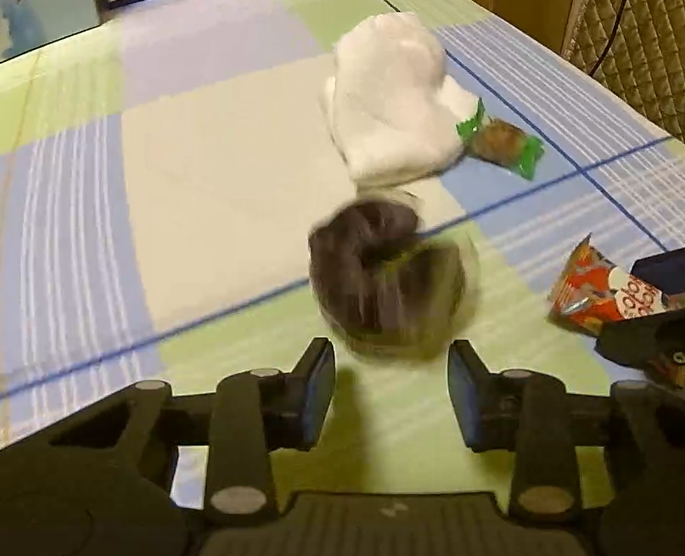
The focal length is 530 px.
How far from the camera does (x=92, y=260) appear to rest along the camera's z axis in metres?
0.225

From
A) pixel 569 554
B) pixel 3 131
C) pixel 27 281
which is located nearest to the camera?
pixel 569 554

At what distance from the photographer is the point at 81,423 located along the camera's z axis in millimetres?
83

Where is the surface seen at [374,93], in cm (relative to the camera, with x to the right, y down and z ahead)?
(1.5, -8.8, 23.9)

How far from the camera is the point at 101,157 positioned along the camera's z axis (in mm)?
272

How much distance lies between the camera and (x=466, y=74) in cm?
31.5

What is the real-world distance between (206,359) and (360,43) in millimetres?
164

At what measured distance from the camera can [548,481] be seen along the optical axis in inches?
2.55

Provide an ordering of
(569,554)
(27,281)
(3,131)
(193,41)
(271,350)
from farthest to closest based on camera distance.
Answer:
(193,41)
(3,131)
(27,281)
(271,350)
(569,554)

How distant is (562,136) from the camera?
275mm

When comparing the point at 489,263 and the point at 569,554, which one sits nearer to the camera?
the point at 569,554

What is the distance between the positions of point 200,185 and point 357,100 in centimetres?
8.9

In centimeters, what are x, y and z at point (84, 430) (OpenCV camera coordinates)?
(-4.6, 2.8, 8.3)

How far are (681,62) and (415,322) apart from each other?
689 millimetres

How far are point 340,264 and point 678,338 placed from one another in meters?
0.114

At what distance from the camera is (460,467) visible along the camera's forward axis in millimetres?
164

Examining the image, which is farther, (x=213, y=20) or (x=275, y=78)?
(x=213, y=20)

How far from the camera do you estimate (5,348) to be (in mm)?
195

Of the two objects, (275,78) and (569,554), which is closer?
(569,554)

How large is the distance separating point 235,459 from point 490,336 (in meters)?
0.142

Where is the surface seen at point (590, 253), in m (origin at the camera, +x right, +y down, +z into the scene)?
(0.099, -0.008, 0.194)

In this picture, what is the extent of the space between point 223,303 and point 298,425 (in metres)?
0.114

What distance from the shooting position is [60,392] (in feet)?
0.603
